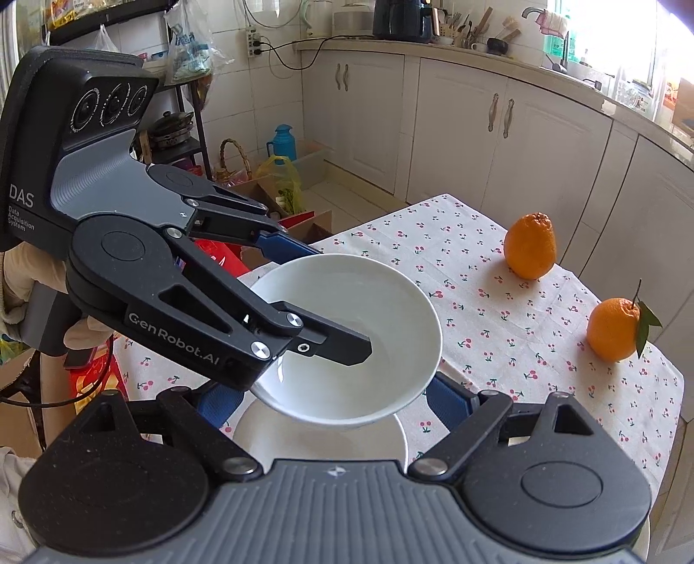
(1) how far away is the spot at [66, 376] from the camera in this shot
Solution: ~0.464 m.
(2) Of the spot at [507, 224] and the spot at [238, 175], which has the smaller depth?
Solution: The spot at [507, 224].
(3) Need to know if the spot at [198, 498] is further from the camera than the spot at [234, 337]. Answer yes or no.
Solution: No.
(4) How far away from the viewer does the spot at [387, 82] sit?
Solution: ~1.155 m.
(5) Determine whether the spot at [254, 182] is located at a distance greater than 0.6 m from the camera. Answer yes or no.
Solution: Yes.
